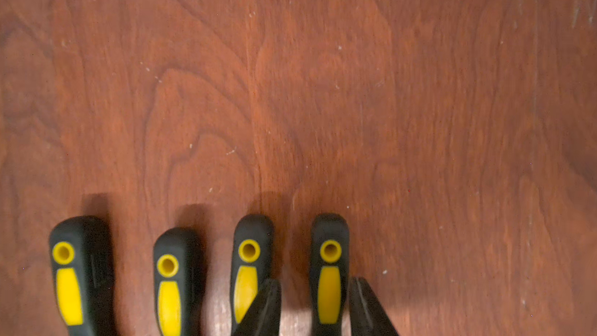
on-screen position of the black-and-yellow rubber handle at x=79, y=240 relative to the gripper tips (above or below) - Above.
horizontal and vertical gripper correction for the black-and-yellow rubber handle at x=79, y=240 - Left: 9.5cm and up: 1.7cm.
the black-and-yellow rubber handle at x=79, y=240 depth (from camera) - 9.6cm.
